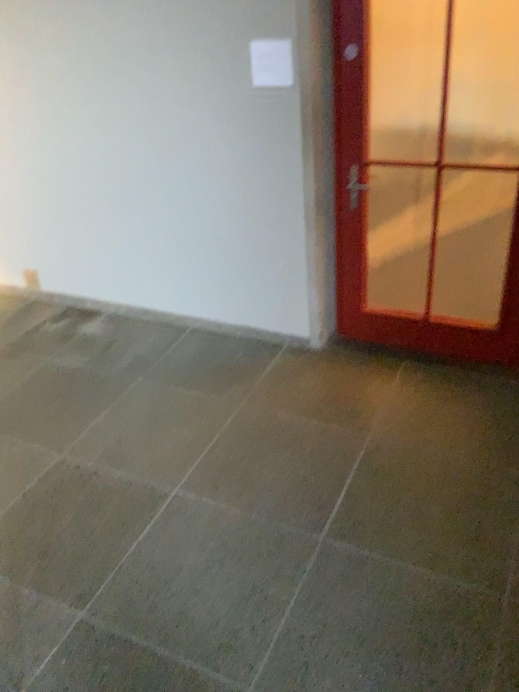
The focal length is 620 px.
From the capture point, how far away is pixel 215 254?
12.4 feet

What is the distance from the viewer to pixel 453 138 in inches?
117

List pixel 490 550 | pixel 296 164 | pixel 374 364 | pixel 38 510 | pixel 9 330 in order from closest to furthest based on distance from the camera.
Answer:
pixel 490 550 < pixel 38 510 < pixel 296 164 < pixel 374 364 < pixel 9 330

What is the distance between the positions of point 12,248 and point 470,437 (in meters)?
3.45

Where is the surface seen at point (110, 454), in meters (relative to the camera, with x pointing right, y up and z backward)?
(-0.74, -0.55, -3.11)

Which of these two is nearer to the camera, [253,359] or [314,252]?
[314,252]

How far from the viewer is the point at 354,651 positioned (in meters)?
2.15

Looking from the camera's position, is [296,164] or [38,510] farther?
[296,164]

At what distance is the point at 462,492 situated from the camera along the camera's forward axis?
272 cm

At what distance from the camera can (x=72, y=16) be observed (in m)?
3.34

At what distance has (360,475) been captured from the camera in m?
2.86

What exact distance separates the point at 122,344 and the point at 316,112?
1.89 meters

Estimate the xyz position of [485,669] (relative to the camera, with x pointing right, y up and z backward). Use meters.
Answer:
(0.75, -1.07, -2.07)

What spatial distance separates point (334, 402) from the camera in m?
3.32

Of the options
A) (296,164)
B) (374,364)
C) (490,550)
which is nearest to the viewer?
(490,550)

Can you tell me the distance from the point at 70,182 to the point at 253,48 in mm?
1605

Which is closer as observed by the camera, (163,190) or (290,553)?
(290,553)

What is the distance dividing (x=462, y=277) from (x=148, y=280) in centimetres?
199

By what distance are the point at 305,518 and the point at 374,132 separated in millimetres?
1930

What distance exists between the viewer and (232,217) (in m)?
3.58

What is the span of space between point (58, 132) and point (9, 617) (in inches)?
109

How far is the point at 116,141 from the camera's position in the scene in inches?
144

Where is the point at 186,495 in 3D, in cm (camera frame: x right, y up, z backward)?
(-33, -68, -285)
